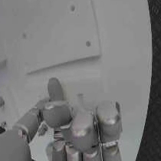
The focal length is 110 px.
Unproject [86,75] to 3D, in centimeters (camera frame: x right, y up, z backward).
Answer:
(0.6, 0.4, -11.6)

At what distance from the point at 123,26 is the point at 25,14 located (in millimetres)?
110

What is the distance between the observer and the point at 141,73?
0.336 ft

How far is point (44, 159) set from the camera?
226 millimetres

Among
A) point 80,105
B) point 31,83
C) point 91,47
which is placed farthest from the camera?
point 31,83

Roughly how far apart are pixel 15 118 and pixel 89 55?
192mm

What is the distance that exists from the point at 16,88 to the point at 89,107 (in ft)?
0.451

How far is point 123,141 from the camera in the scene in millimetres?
131

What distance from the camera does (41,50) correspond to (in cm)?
12.3

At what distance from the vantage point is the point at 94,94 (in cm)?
11.8

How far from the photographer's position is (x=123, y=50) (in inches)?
4.05

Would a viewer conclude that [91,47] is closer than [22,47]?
Yes

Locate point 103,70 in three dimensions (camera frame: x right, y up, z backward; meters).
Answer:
(0.024, 0.009, -0.115)

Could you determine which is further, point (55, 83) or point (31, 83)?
point (31, 83)

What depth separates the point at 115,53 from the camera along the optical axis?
106 millimetres

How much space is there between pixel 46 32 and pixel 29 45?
0.031 meters

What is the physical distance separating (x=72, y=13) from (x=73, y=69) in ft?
0.165

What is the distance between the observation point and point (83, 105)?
0.414 ft

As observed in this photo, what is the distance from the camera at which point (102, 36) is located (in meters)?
0.105

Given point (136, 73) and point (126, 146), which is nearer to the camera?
point (136, 73)

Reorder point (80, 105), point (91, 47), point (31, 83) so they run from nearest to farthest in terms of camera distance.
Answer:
point (91, 47)
point (80, 105)
point (31, 83)

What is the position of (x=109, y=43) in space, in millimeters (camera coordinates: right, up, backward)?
(29, 30, -105)

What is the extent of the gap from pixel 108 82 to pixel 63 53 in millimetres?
55
